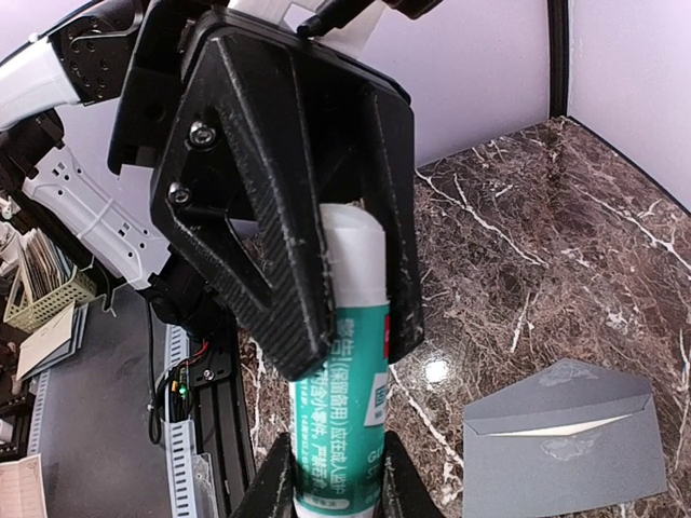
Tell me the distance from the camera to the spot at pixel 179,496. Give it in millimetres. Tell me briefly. Close to 364 millimeters.
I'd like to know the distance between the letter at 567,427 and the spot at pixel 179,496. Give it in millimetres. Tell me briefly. Roughly 450 millimeters.
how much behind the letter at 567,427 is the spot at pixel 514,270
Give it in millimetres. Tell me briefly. 139 millimeters behind.
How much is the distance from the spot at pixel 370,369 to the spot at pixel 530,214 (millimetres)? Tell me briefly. Just about 506 millimeters.
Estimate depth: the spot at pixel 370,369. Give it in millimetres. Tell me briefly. About 76 millimeters.
